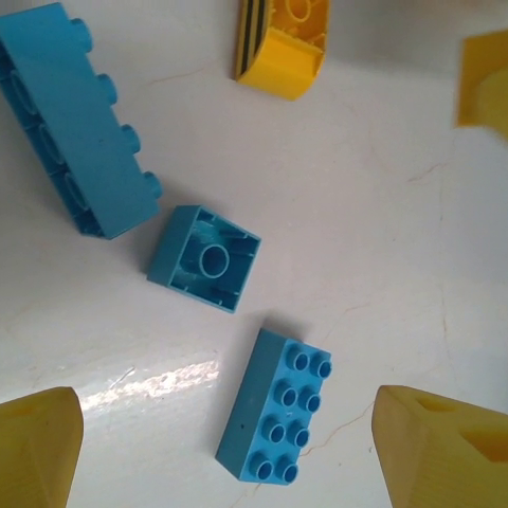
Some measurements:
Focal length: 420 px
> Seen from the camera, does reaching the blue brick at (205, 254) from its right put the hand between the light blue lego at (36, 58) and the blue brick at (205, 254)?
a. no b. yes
a
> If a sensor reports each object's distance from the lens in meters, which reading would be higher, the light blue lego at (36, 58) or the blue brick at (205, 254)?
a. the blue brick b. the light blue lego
a
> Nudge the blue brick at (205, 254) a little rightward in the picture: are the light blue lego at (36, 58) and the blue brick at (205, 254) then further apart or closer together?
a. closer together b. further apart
b
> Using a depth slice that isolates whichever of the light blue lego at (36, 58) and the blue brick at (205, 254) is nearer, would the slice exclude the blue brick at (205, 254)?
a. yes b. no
a
